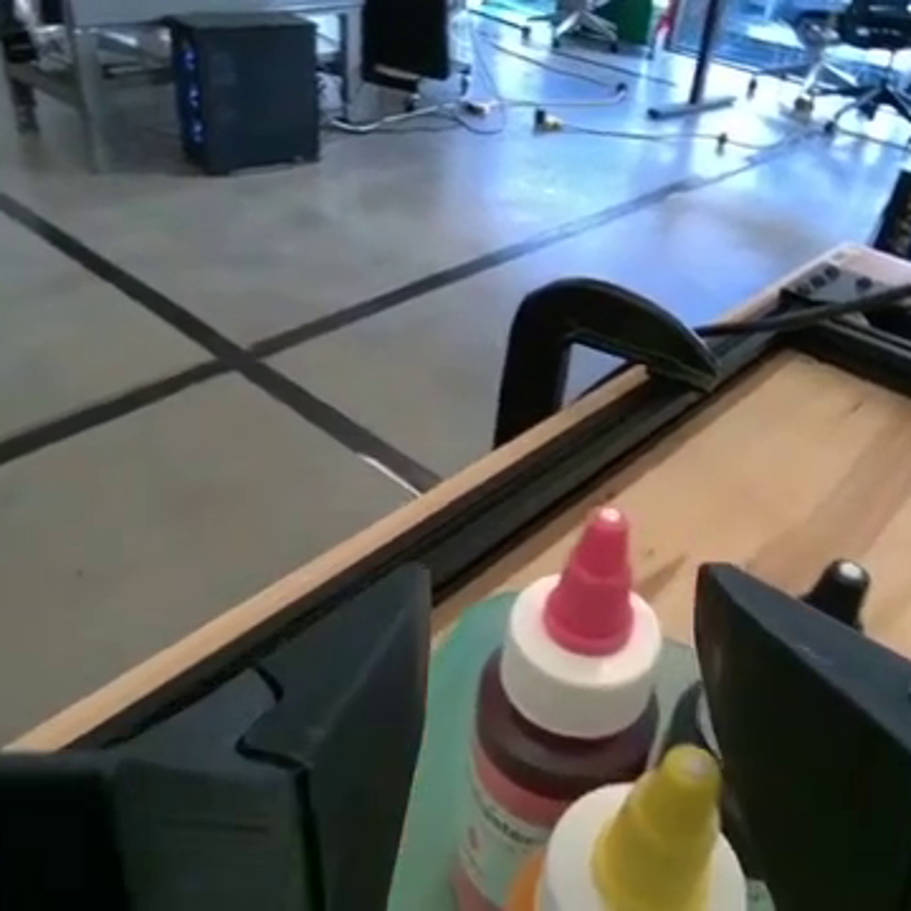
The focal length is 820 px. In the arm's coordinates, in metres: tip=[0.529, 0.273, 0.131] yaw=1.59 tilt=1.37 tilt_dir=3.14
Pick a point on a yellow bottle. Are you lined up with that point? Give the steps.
Yellow bottle: pixel (636, 856)
Going straight down, the gripper lands: below the image
Offset right in the image ≈ 0.012 m
Offset up in the image ≈ -0.019 m (as if seen from straight overhead; perspective puts the point's pixel above the landing spot)
Image right, in the arm's axes = (cos(yaw), sin(yaw)) = (cos(1.59), sin(1.59)) = (-0.019, 1.000)
Image up, in the arm's axes = (-sin(yaw), cos(yaw)) = (-1.000, -0.019)
Move = offset right · image right + offset up · image up = 0.012 · (-0.019, 1.000) + (-0.019) · (-1.000, -0.019) = (0.019, 0.012) m
Target = tip + move = (0.529, 0.273) + (0.019, 0.012) = (0.548, 0.285) m
Length of the move = √(0.019² + 0.012²) = 0.022 m
Lined up (within 0.02 m)? 0.022 ≥ 0.02, so no
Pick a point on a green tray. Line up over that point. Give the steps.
Green tray: pixel (418, 864)
Going straight down, the gripper lands: below the image
Offset right in the image ≈ -0.016 m
Offset up in the image ≈ 0.034 m
Image right, in the arm's axes = (cos(yaw), sin(yaw)) = (cos(1.59), sin(1.59)) = (-0.019, 1.000)
Image up, in the arm's axes = (-sin(yaw), cos(yaw)) = (-1.000, -0.019)
Move = offset right · image right + offset up · image up = -0.016 · (-0.019, 1.000) + 0.034 · (-1.000, -0.019) = (-0.034, -0.017) m
Target = tip + move = (0.529, 0.273) + (-0.034, -0.017) = (0.495, 0.256) m
Length of the move = √((-0.034)² + (-0.017)²) = 0.038 m
Lined up before moving (within 0.02 m)? 0.038 ≥ 0.02, so no
